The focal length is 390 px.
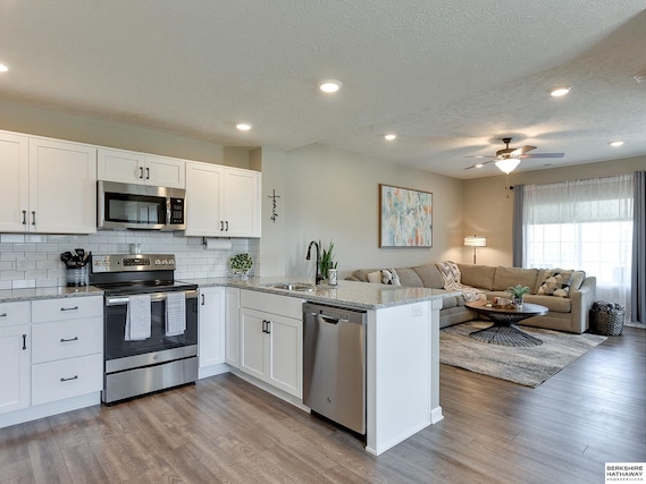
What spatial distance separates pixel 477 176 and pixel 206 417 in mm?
6764

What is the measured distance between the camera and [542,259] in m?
6.93

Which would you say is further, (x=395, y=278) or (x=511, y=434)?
(x=395, y=278)

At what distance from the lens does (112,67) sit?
8.12 ft

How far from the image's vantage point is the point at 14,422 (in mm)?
2736

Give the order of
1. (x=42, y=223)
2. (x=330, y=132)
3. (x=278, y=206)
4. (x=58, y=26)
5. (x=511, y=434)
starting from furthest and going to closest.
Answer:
(x=278, y=206), (x=330, y=132), (x=42, y=223), (x=511, y=434), (x=58, y=26)

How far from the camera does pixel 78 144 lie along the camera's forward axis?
3.18m

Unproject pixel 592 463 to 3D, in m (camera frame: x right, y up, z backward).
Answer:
(1.54, -1.27, -2.21)

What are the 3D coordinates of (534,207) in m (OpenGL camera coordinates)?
(3.83, 0.62, -6.99)

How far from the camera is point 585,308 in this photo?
5466 millimetres

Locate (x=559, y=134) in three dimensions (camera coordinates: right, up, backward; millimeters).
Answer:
(2891, 1320, -4722)

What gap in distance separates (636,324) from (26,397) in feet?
24.9

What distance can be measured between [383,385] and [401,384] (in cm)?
19

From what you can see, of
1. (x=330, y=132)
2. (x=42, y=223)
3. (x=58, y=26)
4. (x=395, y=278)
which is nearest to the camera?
(x=58, y=26)

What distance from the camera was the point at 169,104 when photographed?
10.3ft

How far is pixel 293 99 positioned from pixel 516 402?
9.76ft

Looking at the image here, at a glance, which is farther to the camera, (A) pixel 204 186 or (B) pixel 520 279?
(B) pixel 520 279

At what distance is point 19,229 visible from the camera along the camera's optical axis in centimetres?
292

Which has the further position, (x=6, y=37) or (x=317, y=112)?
(x=317, y=112)

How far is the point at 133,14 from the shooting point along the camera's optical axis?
191cm

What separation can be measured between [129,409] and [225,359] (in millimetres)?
950

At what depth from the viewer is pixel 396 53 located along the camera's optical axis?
90.4 inches

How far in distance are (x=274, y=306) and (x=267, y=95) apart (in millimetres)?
1661
